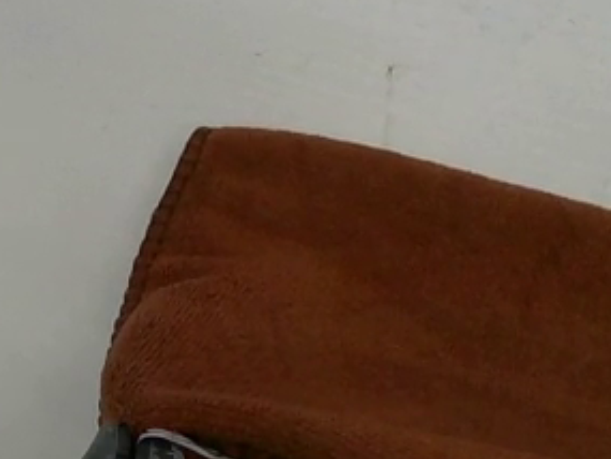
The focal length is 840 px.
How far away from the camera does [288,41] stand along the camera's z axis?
243 millimetres

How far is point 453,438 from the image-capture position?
199mm

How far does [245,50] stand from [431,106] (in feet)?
0.179

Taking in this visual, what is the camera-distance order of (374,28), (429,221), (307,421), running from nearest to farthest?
(307,421) < (429,221) < (374,28)

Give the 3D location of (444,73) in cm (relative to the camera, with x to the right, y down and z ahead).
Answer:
(3.6, -4.1, 23.6)

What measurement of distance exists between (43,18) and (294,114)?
84 millimetres

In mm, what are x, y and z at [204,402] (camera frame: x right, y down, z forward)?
(-23, 39, 184)

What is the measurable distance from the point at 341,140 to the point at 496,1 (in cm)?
5.6

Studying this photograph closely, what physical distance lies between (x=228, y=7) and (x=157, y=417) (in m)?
0.126

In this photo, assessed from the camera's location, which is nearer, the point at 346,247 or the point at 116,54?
the point at 346,247

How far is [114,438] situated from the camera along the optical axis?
0.134 meters

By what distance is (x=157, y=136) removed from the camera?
0.238 m

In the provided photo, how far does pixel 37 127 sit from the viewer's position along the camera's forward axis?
241 mm

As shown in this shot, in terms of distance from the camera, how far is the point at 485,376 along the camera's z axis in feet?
0.677

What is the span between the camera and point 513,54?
23.6 centimetres

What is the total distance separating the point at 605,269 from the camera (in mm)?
210

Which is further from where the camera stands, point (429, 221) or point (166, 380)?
point (429, 221)

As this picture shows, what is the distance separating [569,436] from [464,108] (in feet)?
0.291

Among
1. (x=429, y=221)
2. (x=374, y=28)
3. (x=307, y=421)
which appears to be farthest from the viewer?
(x=374, y=28)

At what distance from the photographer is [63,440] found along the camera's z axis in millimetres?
216

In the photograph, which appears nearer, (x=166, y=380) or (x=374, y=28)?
(x=166, y=380)

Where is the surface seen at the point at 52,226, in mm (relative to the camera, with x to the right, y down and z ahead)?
(-72, -1, 233)

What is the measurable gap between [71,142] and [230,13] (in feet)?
0.193
